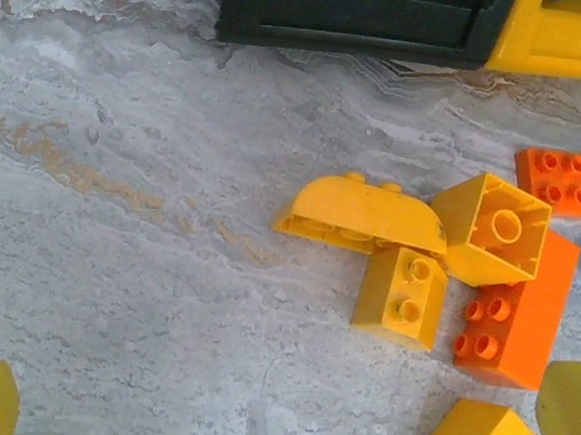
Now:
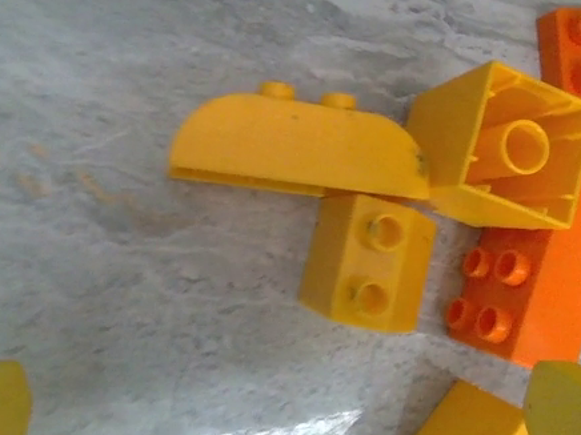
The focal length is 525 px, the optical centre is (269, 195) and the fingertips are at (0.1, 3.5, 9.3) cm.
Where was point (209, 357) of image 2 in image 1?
[289, 356]
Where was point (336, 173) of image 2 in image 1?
[390, 231]
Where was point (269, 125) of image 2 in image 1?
[350, 197]
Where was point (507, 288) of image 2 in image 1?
[495, 322]
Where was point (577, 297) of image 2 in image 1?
[542, 332]
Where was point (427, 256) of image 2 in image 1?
[441, 300]
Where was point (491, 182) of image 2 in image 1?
[485, 245]
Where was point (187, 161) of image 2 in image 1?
[302, 212]
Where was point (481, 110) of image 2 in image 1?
[480, 200]
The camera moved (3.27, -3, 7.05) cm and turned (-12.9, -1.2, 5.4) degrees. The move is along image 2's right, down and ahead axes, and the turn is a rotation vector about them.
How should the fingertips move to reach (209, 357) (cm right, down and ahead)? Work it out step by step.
In image 1: (289, 356)
Lens distortion: small
With the camera's turn undone = (289, 356) rotated by (12.9, 1.2, -5.4) degrees = (308, 230)
Shift in y = 230 − 357 = -127 px
Pixels from centre = 230 − 195 = 35 px
Depth = (focal length × move down − pixels from centre × move ahead) ÷ shift = (525 × (-3) − 35 × 7.05) ÷ (-127) = (-1575 − 246.75) ÷ (-127) = -1821.75 ÷ (-127) = 14.3 cm
Right of the camera = (x − centre x) × depth ÷ focal length = (209 − 269) × 14.3 ÷ 525 = -1.6 cm
Down from the camera = (y − centre y) × depth ÷ focal length = (357 − 195) × 14.3 ÷ 525 = 4.4 cm
Offset = (right, down, depth) − fingertips = (-1.6, 4.4, 14.3) − (0.1, 3.5, 9.3) = (-1.7, 0.9, 5.0) cm
Between the fingers? no
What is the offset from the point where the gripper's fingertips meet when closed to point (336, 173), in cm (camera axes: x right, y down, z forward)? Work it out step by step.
In image 1: (390, 231)
Lens distortion: small
With the camera's turn undone = (390, 231) rotated by (12.9, 1.2, -5.4) degrees = (401, 100)
Shift in y = 100 − 173 = -73 px
Pixels from centre = 100 − 195 = -95 px
Depth = (focal length × move down − pixels from centre × move ahead) ÷ shift = (525 × (-3) − (-95) × 7.05) ÷ (-73) = (-1575 − (-669.75)) ÷ (-73) = -905.25 ÷ (-73) = 12.4 cm
Right of the camera = (x − centre x) × depth ÷ focal length = (336 − 269) × 12.4 ÷ 525 = 1.6 cm
Down from the camera = (y − centre y) × depth ÷ focal length = (173 − 195) × 12.4 ÷ 525 = -0.5 cm
Offset = (right, down, depth) − fingertips = (1.6, -0.5, 12.4) − (0.1, 3.5, 9.3) = (1.5, -4.0, 3.1) cm
Between the fingers? no
